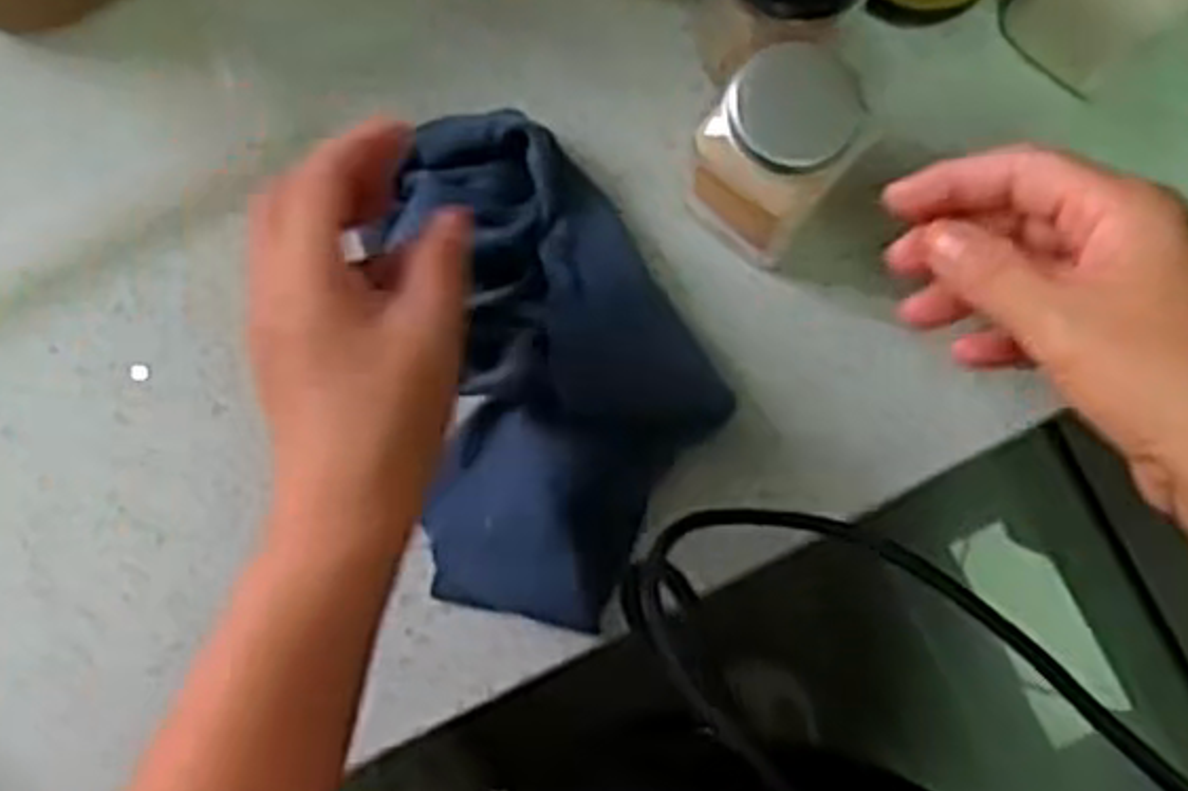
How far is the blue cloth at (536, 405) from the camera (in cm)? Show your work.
Endpoints: (499, 109), (595, 634)
Real size ≈ 20.5 cm
Size in pixels = sqrt((595 - 499)^2 + (634 - 109)^2) = 534 px
Focal length ≈ 1430 px
Distance = focal length * real size / size in pixels = 1430 * 20.5 / 534 = 54.9 cm
